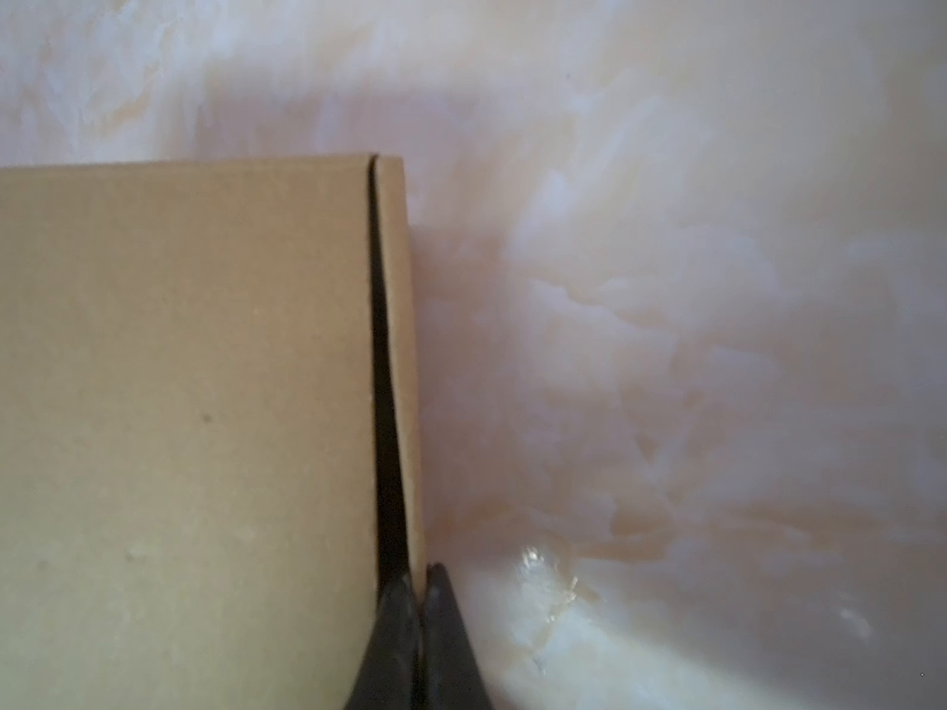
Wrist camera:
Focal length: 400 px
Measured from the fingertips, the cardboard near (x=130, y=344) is 9 centimeters away.
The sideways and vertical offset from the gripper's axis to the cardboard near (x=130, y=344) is 7 centimeters left and 5 centimeters up.
